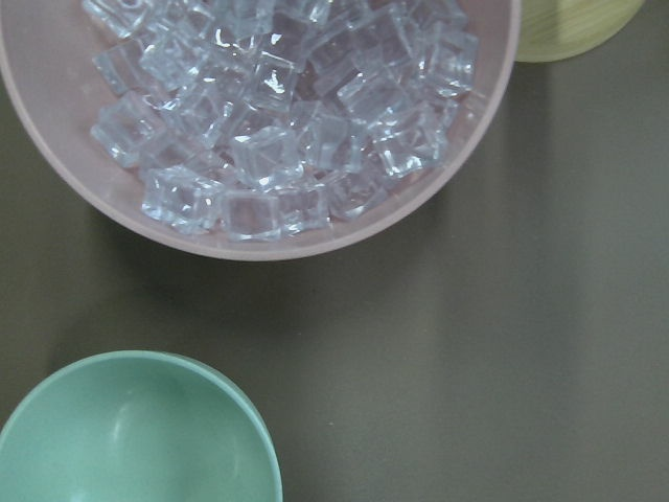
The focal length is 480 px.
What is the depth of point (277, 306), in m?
0.28
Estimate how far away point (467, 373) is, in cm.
28.3
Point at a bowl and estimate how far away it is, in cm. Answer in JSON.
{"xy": [121, 426], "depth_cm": 28.0}
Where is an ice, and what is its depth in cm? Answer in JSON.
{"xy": [129, 124], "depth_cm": 21.8}
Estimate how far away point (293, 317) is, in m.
0.28
